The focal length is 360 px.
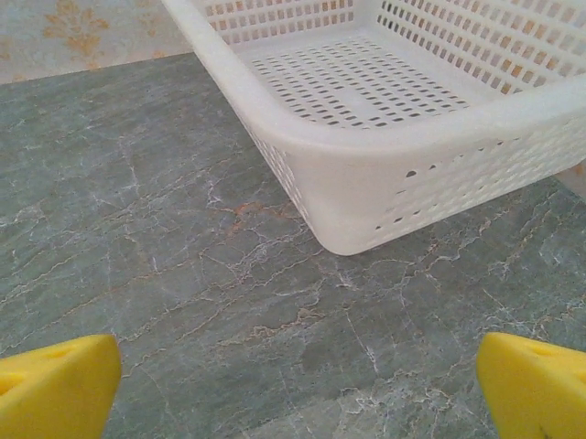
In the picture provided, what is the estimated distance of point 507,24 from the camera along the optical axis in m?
0.263

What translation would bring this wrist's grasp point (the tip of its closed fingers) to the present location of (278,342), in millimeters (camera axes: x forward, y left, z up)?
(74, 9, -24)

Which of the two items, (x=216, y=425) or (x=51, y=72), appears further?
(x=51, y=72)

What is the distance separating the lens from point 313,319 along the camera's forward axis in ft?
0.573

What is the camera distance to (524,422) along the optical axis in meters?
0.076

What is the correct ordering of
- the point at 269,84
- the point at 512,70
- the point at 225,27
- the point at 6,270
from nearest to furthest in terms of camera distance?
the point at 6,270 < the point at 512,70 < the point at 269,84 < the point at 225,27

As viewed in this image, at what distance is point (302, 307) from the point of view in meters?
0.179

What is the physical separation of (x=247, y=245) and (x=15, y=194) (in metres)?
0.172

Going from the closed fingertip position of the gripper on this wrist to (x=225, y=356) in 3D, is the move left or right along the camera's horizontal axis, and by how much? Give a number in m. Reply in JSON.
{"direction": "left", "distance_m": 0.033}

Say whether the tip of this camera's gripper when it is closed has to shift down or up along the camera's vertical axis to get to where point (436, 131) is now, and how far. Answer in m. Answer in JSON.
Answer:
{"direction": "up", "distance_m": 0.058}

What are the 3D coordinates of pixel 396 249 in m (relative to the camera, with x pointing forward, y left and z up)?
(0.202, -0.056, -0.018)

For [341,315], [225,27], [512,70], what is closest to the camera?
[341,315]

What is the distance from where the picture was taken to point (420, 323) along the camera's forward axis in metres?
0.172

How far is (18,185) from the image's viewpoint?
249 millimetres

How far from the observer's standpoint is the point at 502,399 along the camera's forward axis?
0.084 meters

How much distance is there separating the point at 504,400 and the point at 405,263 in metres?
0.114

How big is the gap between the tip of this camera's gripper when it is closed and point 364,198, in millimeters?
66

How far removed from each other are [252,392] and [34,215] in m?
0.185

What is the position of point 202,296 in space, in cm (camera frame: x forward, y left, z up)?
(18.5, 4.9, -4.1)

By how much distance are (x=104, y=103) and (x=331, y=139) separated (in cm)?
30.5

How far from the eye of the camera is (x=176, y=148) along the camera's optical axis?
0.894 ft

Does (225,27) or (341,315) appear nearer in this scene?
(341,315)

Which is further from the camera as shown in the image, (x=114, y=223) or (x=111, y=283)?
(x=114, y=223)

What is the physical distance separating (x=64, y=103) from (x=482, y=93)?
366 millimetres

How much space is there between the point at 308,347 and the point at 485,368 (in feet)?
0.292

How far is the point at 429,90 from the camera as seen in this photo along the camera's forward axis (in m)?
0.309

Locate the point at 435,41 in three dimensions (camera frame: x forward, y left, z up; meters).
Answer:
(0.320, -0.125, 0.158)
